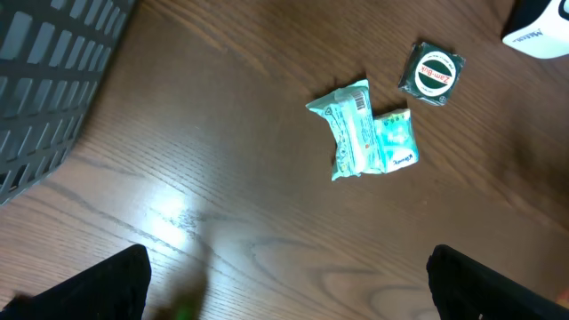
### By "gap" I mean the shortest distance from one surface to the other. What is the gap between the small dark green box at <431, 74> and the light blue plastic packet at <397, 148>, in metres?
0.022

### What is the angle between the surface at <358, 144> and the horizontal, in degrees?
6

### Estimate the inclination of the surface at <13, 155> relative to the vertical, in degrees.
6

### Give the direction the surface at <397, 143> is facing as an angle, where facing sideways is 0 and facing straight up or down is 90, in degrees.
82

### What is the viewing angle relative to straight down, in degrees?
15

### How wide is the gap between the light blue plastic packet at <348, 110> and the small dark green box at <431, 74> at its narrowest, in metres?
0.044

